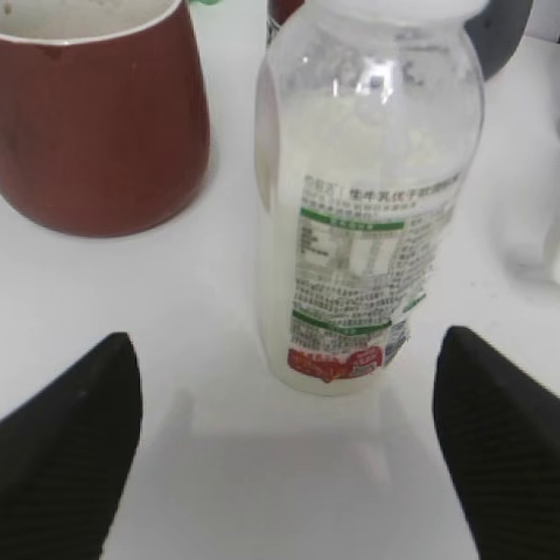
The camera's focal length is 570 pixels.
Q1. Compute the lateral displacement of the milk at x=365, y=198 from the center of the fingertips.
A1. The arm's lateral step to align the jaws with the milk at x=365, y=198 is 16 millimetres right.

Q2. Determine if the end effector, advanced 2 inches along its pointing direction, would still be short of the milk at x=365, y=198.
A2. nope

